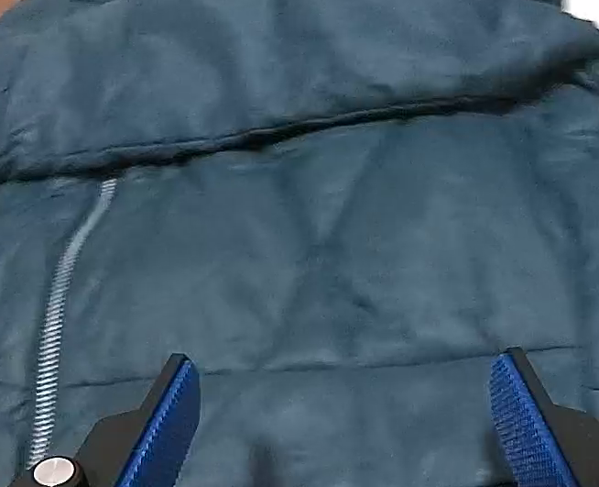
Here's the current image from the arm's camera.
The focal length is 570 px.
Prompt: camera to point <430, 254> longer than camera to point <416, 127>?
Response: no

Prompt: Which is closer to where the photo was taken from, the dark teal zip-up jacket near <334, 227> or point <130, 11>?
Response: the dark teal zip-up jacket near <334, 227>

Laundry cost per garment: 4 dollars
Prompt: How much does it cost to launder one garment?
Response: 4 dollars

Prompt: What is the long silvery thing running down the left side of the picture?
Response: A zipper

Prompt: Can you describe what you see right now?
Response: A dark teal padded garment with a zipper and stitched seams fills the view, with two black gripper fingers with blue ridged pads at the bottom.

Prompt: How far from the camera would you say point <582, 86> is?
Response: 23.9 centimeters

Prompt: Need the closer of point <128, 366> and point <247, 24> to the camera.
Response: point <128, 366>

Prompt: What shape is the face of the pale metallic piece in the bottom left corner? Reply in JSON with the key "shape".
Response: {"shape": "round"}

